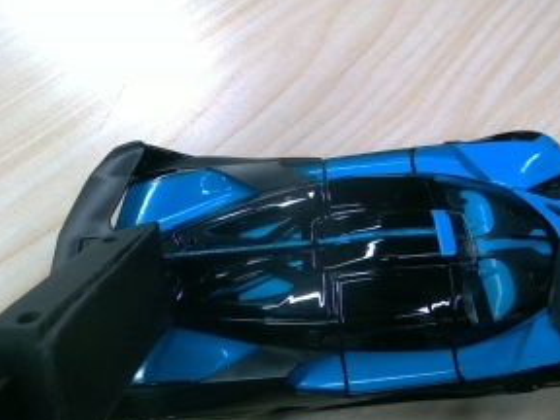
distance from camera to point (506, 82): 15.4 centimetres.
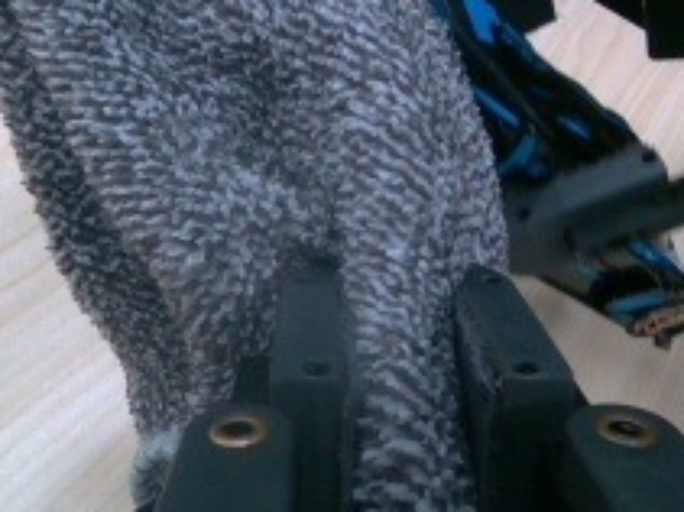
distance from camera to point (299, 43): 10.8 centimetres.
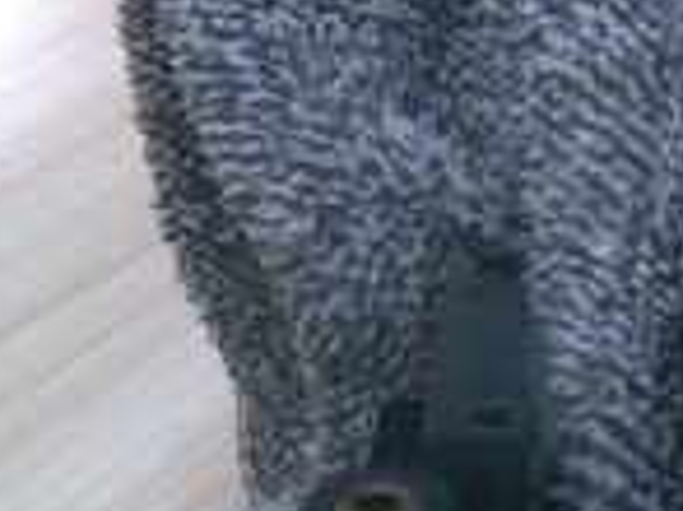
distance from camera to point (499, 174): 10.4 centimetres.
